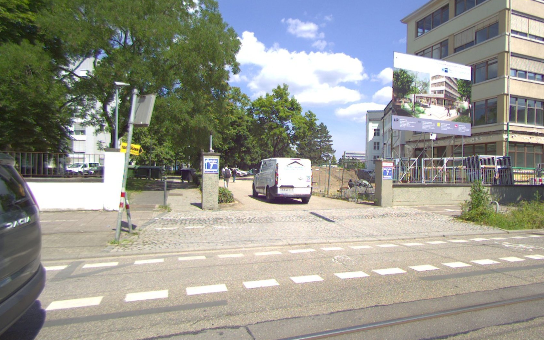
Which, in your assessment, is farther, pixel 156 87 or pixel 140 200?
pixel 156 87

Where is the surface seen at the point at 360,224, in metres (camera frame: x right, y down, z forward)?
(2.67, 1.56, 9.42)

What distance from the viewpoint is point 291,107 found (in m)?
41.2

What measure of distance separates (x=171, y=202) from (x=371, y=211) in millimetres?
7508

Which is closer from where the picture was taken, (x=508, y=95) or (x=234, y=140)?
(x=508, y=95)

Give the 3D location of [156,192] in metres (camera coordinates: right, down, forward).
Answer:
(-5.47, 1.03, 15.36)

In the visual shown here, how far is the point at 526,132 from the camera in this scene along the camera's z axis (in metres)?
29.2

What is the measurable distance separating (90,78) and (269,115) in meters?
25.2

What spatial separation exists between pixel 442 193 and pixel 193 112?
13701 mm

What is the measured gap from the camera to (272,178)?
44.9ft

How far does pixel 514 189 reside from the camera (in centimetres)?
1635

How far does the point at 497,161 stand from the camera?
1838 centimetres

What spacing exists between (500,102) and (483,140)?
370 cm

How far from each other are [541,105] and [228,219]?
118 feet

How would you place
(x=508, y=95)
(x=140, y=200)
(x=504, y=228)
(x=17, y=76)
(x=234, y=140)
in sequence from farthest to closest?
(x=234, y=140) → (x=508, y=95) → (x=17, y=76) → (x=140, y=200) → (x=504, y=228)

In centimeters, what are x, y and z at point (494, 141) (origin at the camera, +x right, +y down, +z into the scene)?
(2107, -262, 2904)

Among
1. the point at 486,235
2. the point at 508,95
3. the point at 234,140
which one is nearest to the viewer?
the point at 486,235

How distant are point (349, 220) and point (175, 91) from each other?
14407 millimetres

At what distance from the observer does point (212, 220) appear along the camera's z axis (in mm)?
8948

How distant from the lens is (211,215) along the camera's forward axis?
986cm

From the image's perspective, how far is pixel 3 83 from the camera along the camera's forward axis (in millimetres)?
14193

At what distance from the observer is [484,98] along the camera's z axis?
3045 cm
